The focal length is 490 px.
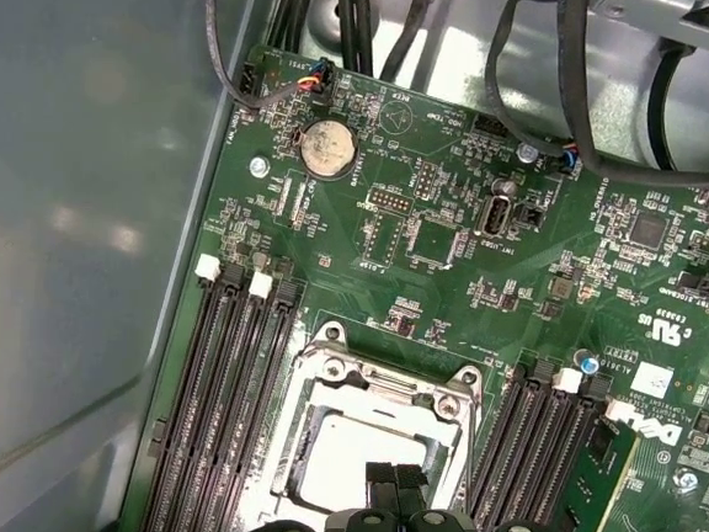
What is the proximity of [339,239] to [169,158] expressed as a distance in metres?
0.067

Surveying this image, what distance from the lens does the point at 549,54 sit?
0.191 m

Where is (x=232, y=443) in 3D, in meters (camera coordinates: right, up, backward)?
(-0.050, -0.073, -0.198)

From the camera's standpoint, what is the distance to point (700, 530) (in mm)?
188

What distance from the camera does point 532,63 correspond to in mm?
192

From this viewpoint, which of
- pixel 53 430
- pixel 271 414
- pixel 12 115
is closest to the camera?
pixel 12 115

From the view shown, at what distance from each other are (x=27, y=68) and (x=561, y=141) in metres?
0.159

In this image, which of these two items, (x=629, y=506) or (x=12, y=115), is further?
(x=629, y=506)

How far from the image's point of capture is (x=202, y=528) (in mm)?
202

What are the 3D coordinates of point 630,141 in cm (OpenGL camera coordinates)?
(10.9, 4.9, -19.1)

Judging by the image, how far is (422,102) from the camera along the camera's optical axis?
183 mm

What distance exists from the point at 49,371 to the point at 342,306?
0.326 feet

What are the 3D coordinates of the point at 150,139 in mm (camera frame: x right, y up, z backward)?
(-61, 38, -145)

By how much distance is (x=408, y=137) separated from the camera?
184mm

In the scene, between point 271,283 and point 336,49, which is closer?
point 271,283

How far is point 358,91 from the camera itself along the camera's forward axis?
184mm

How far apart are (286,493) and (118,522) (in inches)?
3.05

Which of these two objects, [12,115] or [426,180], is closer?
[12,115]

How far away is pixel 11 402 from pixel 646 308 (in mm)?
206

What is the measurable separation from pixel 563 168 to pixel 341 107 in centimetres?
8.3

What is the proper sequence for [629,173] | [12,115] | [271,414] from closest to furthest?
[12,115] < [629,173] < [271,414]

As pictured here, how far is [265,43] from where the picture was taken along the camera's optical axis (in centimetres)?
19.5

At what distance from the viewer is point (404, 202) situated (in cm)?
18.6
